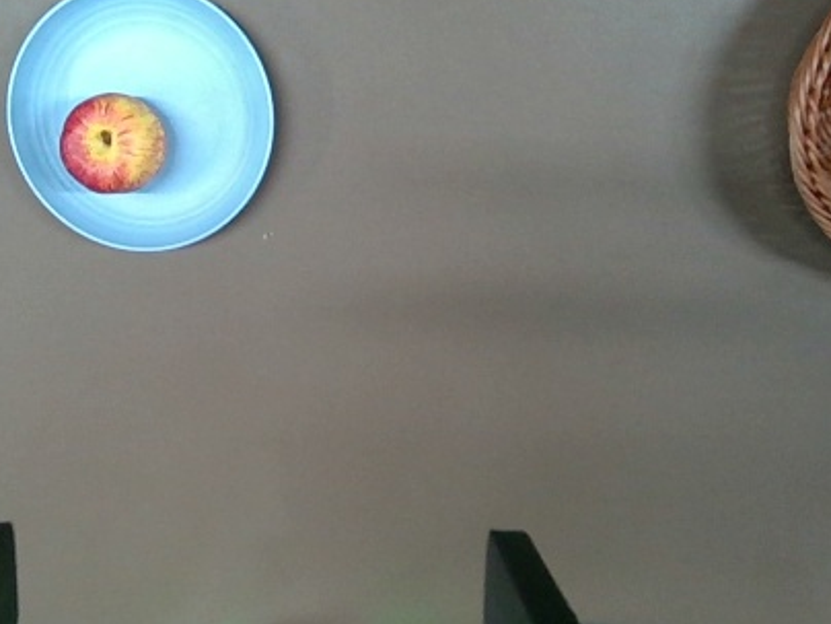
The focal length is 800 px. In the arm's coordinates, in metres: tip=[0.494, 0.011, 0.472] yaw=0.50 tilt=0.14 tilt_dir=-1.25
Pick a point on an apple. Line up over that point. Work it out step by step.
Apple: at (116, 141)
Going straight down, the gripper lands at: (305, 216)
Gap right in the image ≈ -0.129 m
Gap up in the image ≈ 0.066 m
Image right, in the arm's axes = (cos(yaw), sin(yaw)) = (cos(0.50), sin(0.50)) = (0.878, 0.479)
Image up, in the arm's axes = (-sin(yaw), cos(yaw)) = (-0.479, 0.878)
Move = gap right × image right + gap up × image up = -0.129 × (0.878, 0.479) + 0.066 × (-0.479, 0.878) = (-0.145, -0.004) m
Target = tip + move = (0.494, 0.011) + (-0.145, -0.004) = (0.349, 0.007) m
Distance to move = √((-0.145)² + (-0.004)²) = 0.145 m
Already lined up (within 0.02 m)? 0.145 ≥ 0.02, so no
